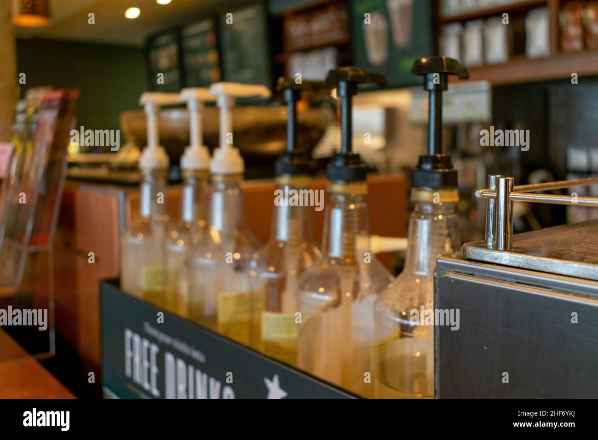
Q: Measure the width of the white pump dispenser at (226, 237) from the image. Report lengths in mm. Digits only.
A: 78
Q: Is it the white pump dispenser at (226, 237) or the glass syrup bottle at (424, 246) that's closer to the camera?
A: glass syrup bottle
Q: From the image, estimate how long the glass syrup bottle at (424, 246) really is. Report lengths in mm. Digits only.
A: 354
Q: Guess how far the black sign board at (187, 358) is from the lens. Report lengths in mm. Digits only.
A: 1143
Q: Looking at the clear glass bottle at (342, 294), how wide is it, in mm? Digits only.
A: 87
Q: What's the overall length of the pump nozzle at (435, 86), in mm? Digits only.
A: 132
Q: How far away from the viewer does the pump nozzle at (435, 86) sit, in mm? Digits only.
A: 899
